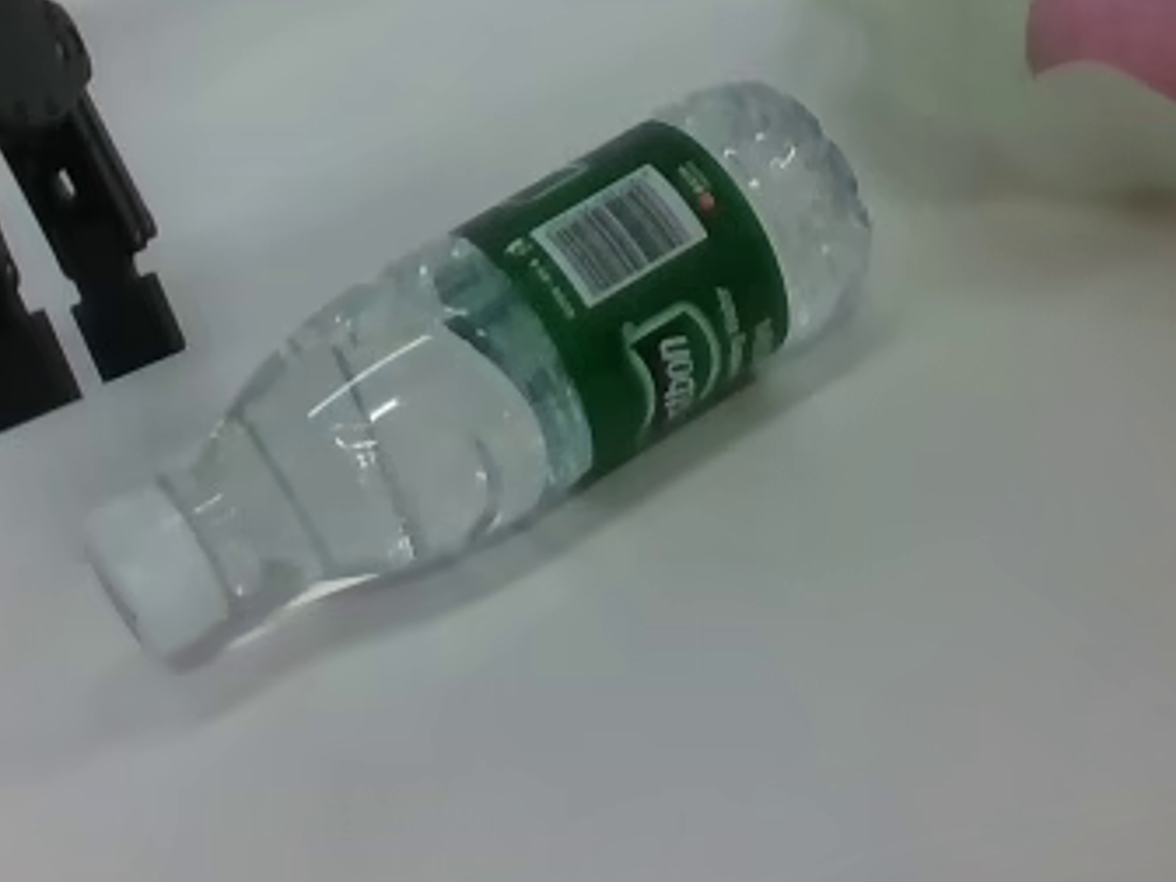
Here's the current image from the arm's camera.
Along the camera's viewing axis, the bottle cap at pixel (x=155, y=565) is 41.7 cm out.
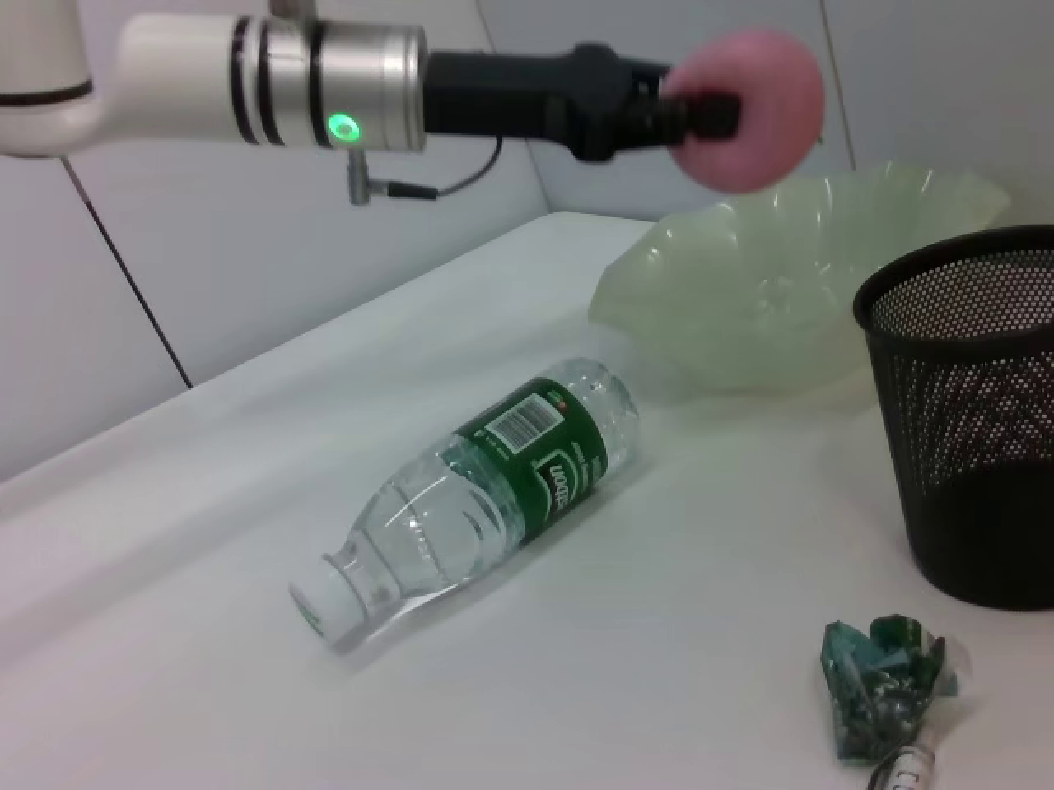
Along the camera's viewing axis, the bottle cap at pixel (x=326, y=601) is 41.6 cm out.
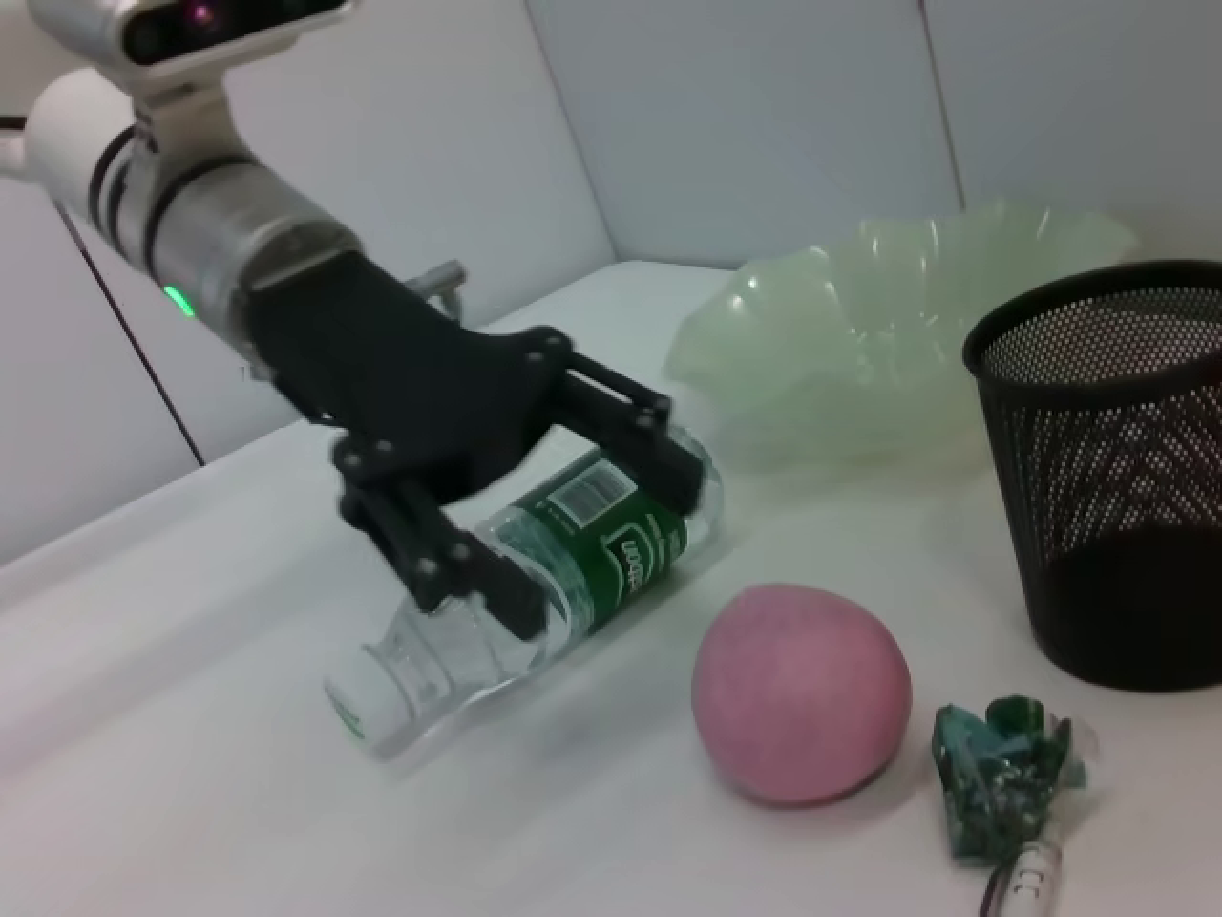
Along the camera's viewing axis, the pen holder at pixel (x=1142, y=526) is 32.0 cm out.
